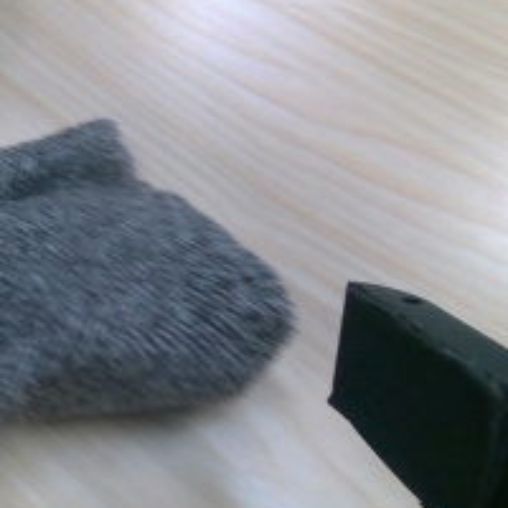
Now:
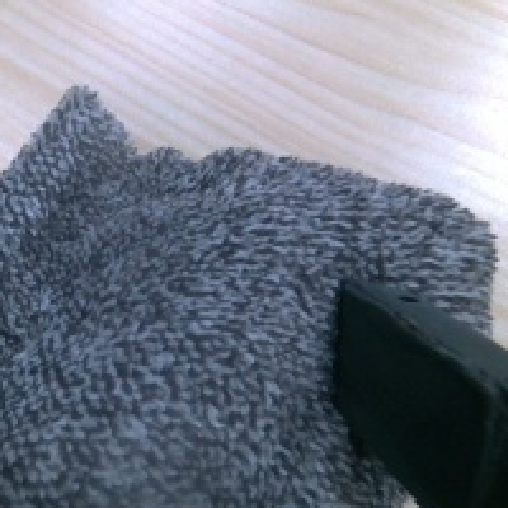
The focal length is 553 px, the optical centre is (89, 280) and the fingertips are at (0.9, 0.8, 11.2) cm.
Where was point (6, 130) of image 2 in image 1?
[12, 137]
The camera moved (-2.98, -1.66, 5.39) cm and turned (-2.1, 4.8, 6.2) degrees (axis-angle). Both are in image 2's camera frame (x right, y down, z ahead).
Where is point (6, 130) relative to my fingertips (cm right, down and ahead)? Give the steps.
Match in image 1: (12, 137)
Lens distortion: small
Corrected for the turn = (12, 137) rotated by (2.1, -4.8, -6.2) degrees = (-53, 125)
Disparity in x = -53 - 6 = -59 px
Pixels from centre = -53 - 89 = -142 px
Depth = (focal length * move right - pixels from centre * move ahead) / disparity = (553 * (-2.98) - (-142) * 5.39) / (-59) = (-1647.94 - (-765.38)) / (-59) = -882.56 / (-59) = 15.0 cm
Right of the camera = (x - centre x) * depth / focal length = (6 - 89) * 15.0 / 553 = -2.3 cm
Down from the camera = (y - centre y) * depth / focal length = (130 - 280) * 15.0 / 553 = -4.1 cm
Offset = (right, down, depth) - fingertips = (-2.3, -4.1, 15.0) - (0.9, 0.8, 11.2) = (-3.2, -4.9, 3.8) cm
Is that point where the fingertips would close? no
